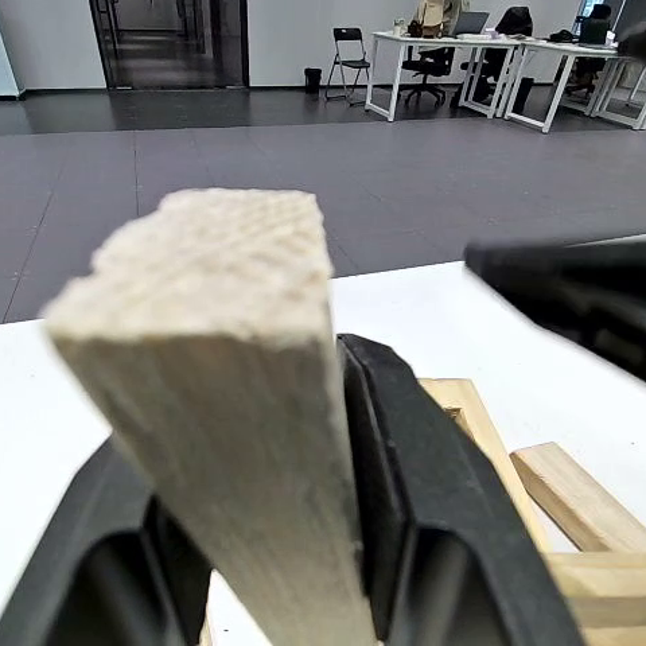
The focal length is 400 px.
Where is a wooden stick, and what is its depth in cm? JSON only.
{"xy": [195, 335], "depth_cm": 4.7}
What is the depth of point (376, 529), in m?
0.061
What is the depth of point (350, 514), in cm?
6.3
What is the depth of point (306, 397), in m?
0.052
